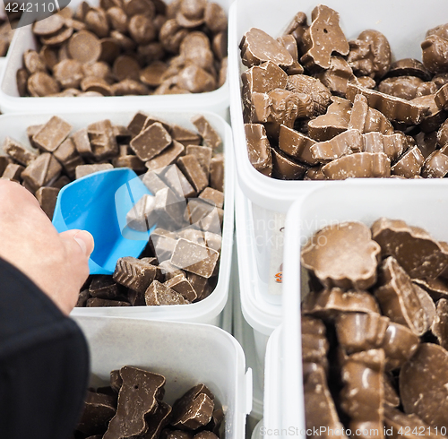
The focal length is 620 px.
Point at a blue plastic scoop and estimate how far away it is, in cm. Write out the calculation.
Pixel: (103, 215)
Edges: (92, 174), (113, 271)
Span in pixels = sqrt((113 - 92)^2 + (271 - 174)^2) = 99 px
Physical span ≈ 7.4 cm
Depth = focal length * physical span / span in pixels = 620 * 7.4 / 99 = 46.3 cm
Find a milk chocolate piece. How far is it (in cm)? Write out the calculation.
Pixel: (389, 105)
Edges: (347, 89), (422, 117)
Span in pixels = sqrt((422 - 347)^2 + (117 - 89)^2) = 80 px
Physical span ≈ 5.1 cm
Depth = focal length * physical span / span in pixels = 620 * 5.1 / 80 = 39.5 cm
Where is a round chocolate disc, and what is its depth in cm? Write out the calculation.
Pixel: (84, 47)
Edges: (72, 37), (99, 57)
Span in pixels = sqrt((99 - 72)^2 + (57 - 37)^2) = 34 px
Physical span ≈ 3.2 cm
Depth = focal length * physical span / span in pixels = 620 * 3.2 / 34 = 58.4 cm
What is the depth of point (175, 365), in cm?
40.5
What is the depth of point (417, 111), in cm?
38.6
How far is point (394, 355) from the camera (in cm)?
30.1
